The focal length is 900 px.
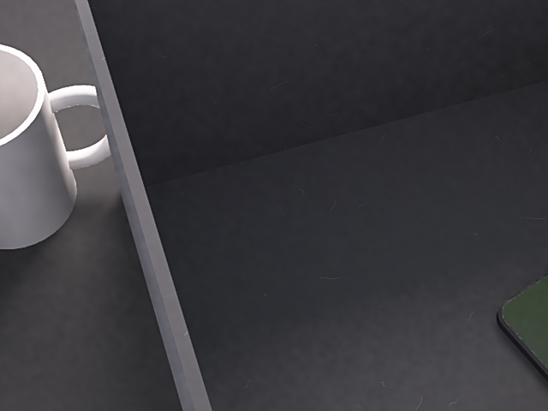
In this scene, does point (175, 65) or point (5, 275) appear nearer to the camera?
point (175, 65)

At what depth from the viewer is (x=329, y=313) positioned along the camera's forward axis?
1.560 ft

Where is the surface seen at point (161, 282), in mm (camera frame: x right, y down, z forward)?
(-37, 26, 297)

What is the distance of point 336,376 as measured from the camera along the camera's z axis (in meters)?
0.46

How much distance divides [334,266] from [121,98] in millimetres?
146

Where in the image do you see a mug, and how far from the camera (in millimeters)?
[8,171], 443 millimeters

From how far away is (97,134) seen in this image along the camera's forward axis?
0.54 m

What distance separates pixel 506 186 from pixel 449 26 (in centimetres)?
10.0

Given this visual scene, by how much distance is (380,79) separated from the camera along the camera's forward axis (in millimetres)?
506

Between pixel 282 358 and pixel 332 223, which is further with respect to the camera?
pixel 332 223

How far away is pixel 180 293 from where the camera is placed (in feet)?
1.58

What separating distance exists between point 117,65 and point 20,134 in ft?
0.19

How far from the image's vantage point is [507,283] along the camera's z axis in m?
0.49

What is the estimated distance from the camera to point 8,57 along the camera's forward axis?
1.513 feet

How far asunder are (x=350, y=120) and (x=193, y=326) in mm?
155

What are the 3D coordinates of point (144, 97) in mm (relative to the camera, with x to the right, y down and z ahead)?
(-66, -55, 454)

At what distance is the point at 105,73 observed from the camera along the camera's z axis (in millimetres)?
345
